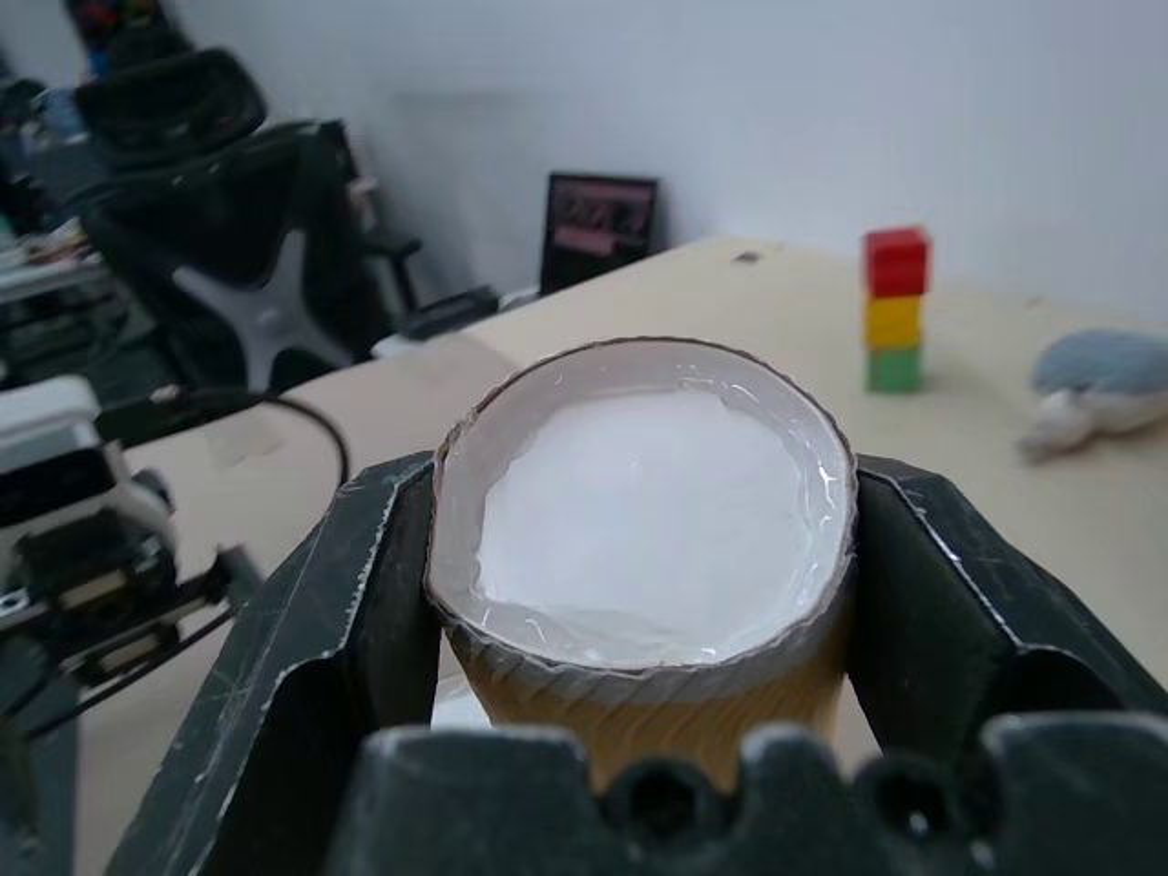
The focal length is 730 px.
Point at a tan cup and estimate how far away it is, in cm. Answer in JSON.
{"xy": [630, 712], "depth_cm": 7.3}
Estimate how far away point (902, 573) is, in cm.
7.4
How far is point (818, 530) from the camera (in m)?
0.082
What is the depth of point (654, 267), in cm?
83.6
